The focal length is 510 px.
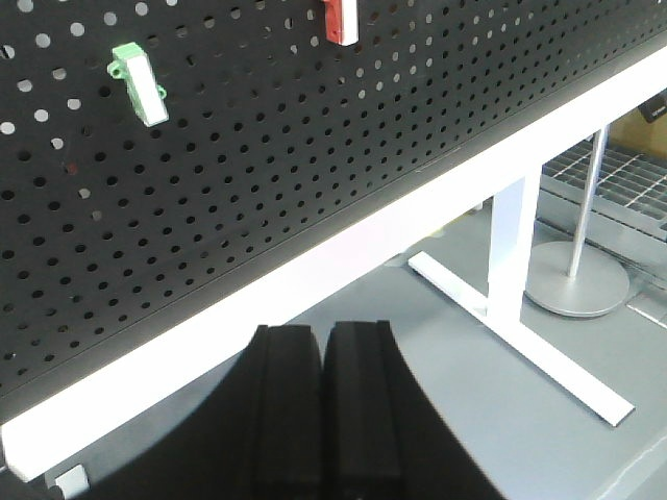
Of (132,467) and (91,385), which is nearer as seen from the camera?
(132,467)

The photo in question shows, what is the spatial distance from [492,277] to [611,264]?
42.9 cm

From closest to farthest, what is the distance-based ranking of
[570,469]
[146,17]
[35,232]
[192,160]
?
[146,17], [35,232], [192,160], [570,469]

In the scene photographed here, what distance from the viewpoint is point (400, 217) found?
0.437m

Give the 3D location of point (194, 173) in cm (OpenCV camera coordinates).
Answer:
(-7.7, -3.3, 31.5)

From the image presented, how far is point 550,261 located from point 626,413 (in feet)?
1.511

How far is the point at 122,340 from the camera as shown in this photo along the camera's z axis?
349mm

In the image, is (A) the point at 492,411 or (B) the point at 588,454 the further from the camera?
(A) the point at 492,411

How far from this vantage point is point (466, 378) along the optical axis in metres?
1.238

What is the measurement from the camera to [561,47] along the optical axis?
467 mm

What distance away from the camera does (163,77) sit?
27.6 cm

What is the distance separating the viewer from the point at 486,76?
427 millimetres

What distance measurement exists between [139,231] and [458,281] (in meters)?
1.242

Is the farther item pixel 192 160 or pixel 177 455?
pixel 192 160

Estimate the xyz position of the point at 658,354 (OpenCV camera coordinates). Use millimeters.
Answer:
(783, 295, 1206)

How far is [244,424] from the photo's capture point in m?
0.076

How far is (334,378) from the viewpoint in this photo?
0.089 m

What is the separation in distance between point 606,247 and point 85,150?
4.864ft

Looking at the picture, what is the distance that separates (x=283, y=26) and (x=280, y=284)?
0.188m

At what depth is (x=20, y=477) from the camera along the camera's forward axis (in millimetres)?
312

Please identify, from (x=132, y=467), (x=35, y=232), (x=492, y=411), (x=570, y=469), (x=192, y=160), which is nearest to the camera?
(x=132, y=467)

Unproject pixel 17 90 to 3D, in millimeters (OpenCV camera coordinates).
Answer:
(-141, -64, 242)

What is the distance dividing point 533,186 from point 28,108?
923mm
